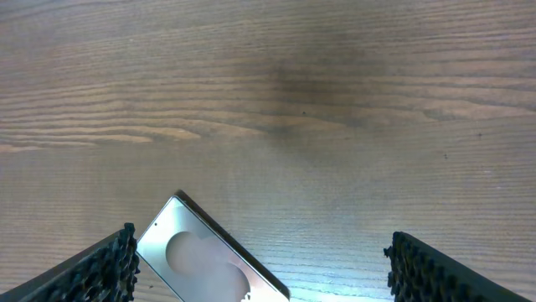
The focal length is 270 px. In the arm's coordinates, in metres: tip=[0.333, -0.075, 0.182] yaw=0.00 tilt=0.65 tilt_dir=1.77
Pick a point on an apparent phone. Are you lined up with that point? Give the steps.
Apparent phone: at (202, 262)
Spot straight below the gripper: (296, 217)
Gap right in the picture ≈ -0.097 m
Gap up in the picture ≈ -0.048 m
Picture right, in the arm's axes = (cos(yaw), sin(yaw)) = (cos(0.00), sin(0.00)) = (1.000, 0.000)
Picture up, in the arm's axes = (-sin(yaw), cos(yaw)) = (0.000, 1.000)
Move = gap right × picture right + gap up × picture up = -0.097 × (1.000, 0.000) + (-0.048) × (0.000, 1.000) = (-0.097, -0.048) m
Goal = tip + move = (0.333, -0.075) + (-0.097, -0.048) = (0.236, -0.123) m
Length of the move = √((-0.097)² + (-0.048)²) = 0.108 m
Lined up (within 0.02 m)? 0.108 ≥ 0.02, so no
